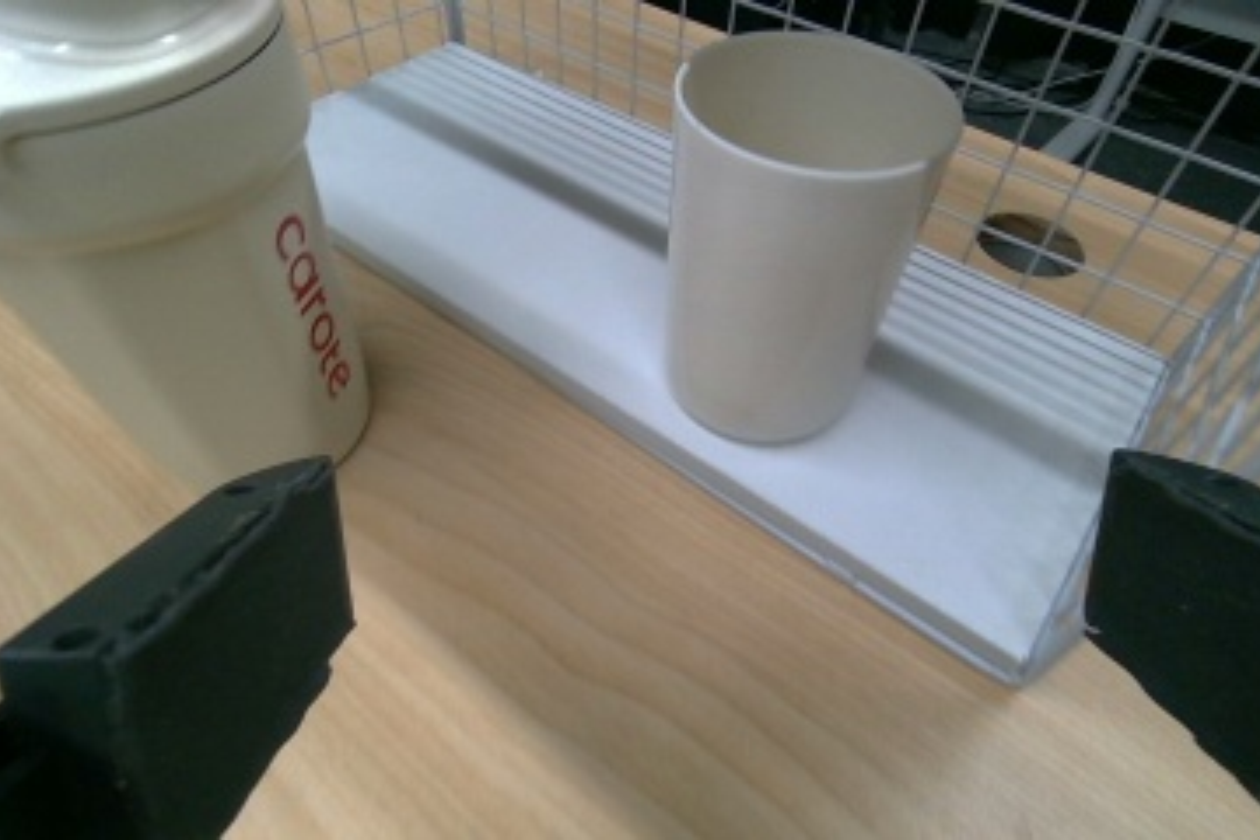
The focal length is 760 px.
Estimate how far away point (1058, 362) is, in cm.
27.9
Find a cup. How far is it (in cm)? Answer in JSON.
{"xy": [817, 120], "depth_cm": 22.4}
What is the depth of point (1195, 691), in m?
0.071
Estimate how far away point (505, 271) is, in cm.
30.0
